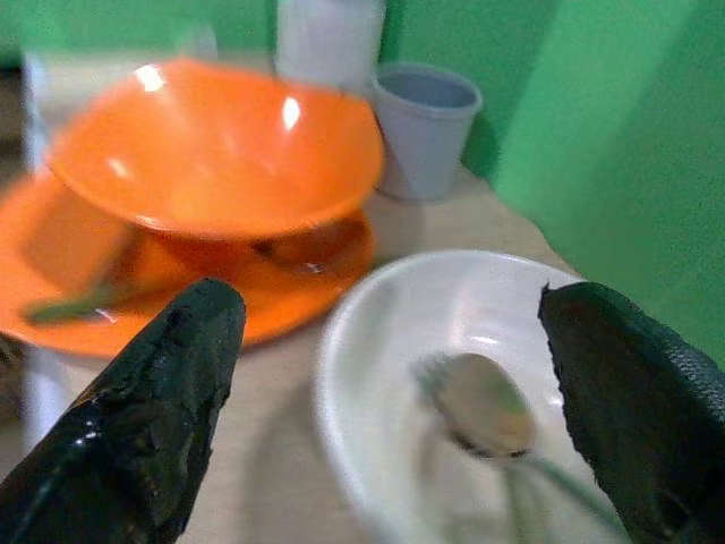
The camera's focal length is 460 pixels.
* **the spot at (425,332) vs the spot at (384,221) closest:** the spot at (425,332)
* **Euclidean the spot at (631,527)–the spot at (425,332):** 0.148 metres
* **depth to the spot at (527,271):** 0.232 metres
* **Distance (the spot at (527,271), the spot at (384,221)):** 0.128 metres
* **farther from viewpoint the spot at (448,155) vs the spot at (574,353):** the spot at (448,155)
